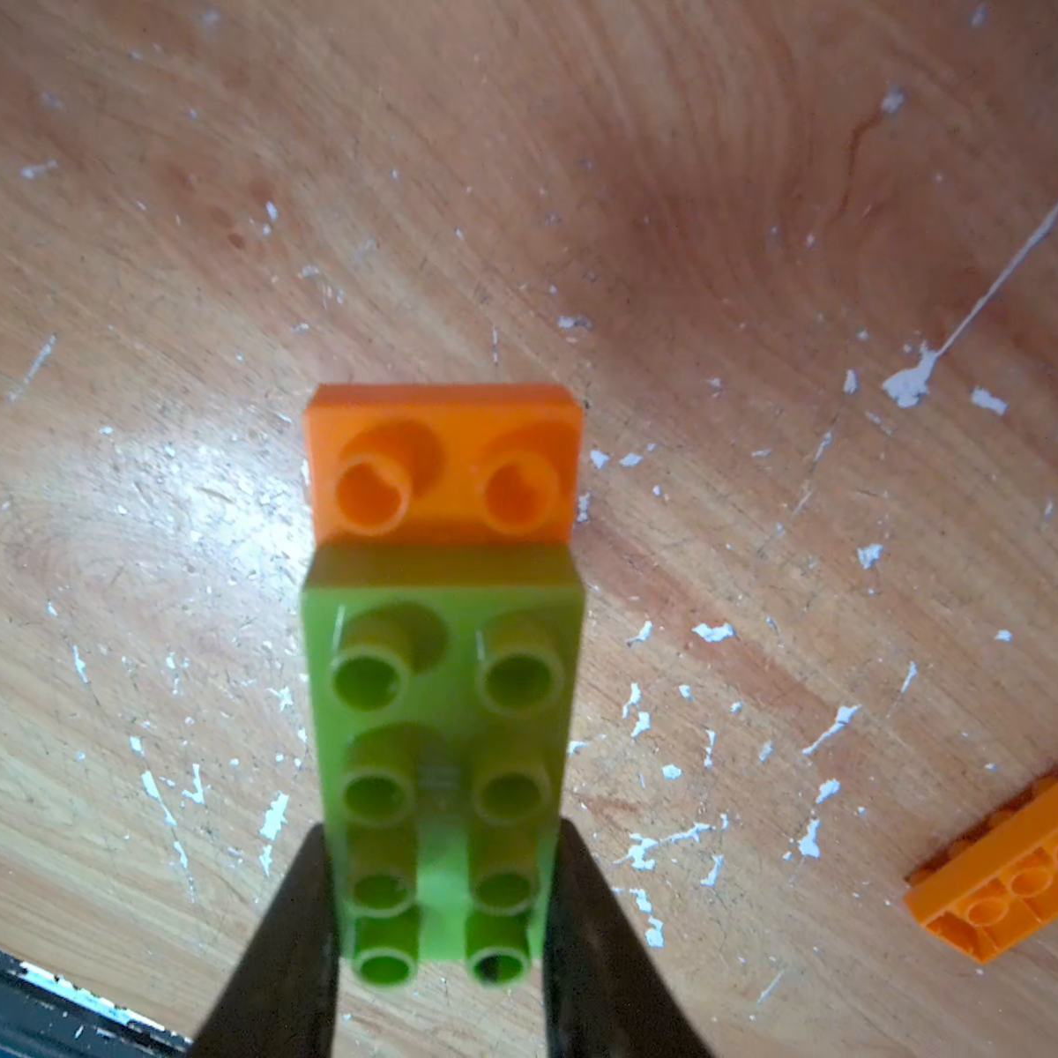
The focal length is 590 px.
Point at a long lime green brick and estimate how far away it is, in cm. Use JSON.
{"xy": [445, 633], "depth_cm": 6.9}
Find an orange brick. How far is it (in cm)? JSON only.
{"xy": [1056, 846], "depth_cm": 18.3}
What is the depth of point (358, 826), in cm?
8.0
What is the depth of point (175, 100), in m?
0.128
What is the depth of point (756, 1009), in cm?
23.7
